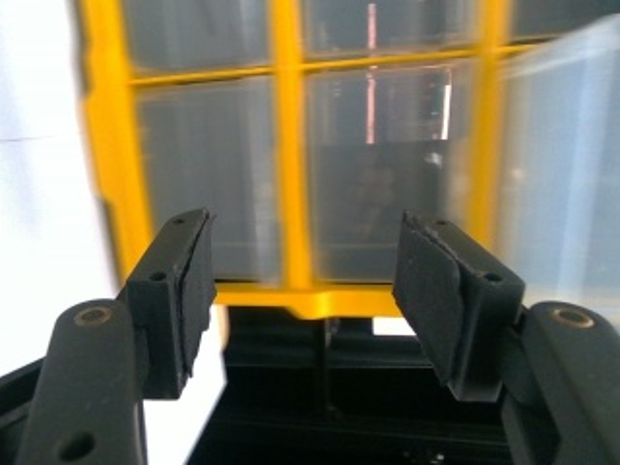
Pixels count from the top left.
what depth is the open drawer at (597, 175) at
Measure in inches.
Around 8 in.
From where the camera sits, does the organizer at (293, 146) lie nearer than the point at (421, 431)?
Yep.
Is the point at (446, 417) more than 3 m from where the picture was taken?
Nope.
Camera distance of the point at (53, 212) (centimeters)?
Around 20 cm.
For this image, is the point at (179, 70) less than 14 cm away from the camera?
Nope.
